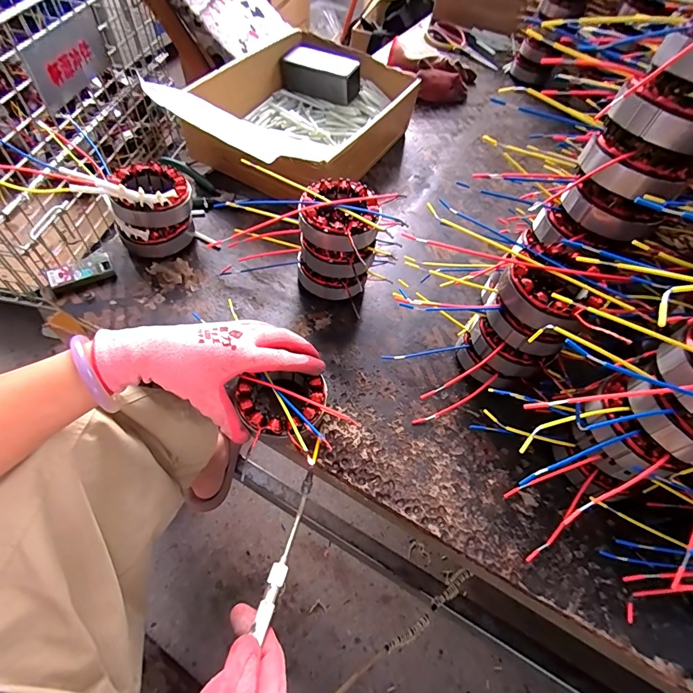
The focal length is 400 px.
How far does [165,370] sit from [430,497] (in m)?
0.266

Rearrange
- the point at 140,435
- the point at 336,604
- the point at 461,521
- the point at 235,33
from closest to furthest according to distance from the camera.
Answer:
the point at 461,521
the point at 140,435
the point at 336,604
the point at 235,33

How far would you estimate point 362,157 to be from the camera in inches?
23.03

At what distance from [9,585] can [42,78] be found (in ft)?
3.081

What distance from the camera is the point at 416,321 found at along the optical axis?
0.492 metres

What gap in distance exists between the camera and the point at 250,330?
0.368 meters

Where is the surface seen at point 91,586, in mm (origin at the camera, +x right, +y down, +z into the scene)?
(-230, 216, 357)

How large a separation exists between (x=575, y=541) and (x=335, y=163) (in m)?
0.501

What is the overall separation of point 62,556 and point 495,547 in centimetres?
37.8

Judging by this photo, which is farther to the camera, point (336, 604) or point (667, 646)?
point (336, 604)

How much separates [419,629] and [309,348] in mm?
447

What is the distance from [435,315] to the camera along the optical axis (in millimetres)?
504

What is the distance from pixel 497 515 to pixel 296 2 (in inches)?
69.91

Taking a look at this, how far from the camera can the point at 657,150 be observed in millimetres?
313

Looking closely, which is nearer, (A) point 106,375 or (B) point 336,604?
(A) point 106,375

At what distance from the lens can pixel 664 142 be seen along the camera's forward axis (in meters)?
0.305

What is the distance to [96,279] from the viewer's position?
46.7 centimetres

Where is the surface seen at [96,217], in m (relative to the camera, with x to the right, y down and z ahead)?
(-0.674, -0.349, 1.067)

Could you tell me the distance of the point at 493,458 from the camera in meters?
0.406

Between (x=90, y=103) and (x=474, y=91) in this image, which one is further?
(x=90, y=103)

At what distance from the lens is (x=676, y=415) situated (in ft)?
0.919

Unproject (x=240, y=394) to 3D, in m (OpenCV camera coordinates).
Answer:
(-0.101, 0.046, 0.376)

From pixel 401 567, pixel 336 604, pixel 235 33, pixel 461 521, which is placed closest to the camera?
pixel 461 521
